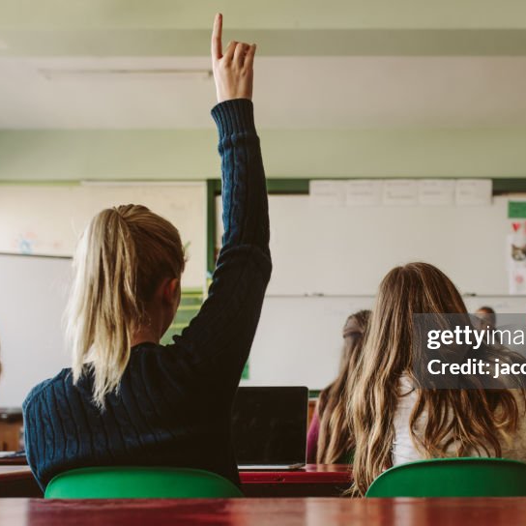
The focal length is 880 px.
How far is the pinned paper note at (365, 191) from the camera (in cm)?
660.2
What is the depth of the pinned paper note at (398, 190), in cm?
659.8
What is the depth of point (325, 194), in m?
6.59
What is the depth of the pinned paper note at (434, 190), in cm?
659.0
